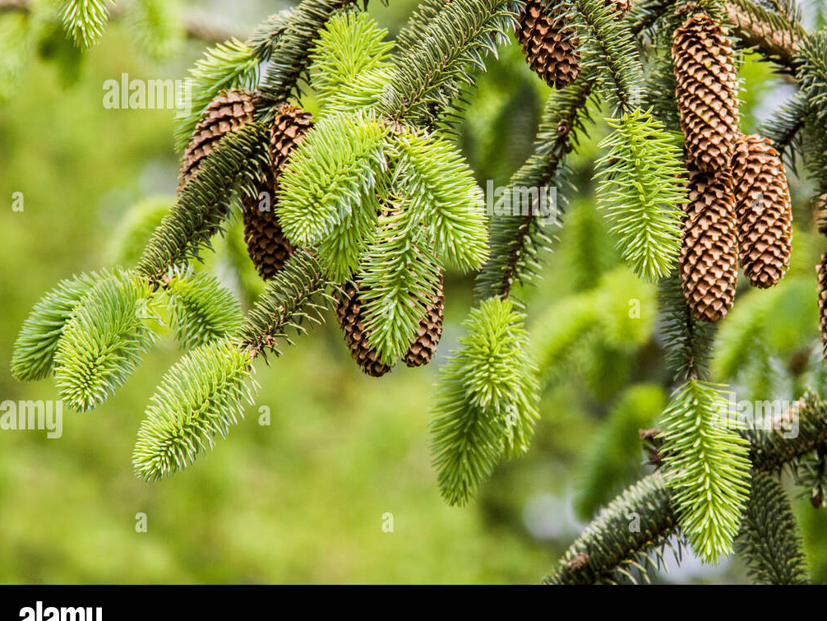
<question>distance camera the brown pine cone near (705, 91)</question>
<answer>497 mm</answer>
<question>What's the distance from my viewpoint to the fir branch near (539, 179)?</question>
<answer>563 mm</answer>
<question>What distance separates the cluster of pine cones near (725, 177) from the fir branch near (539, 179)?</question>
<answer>100 mm</answer>
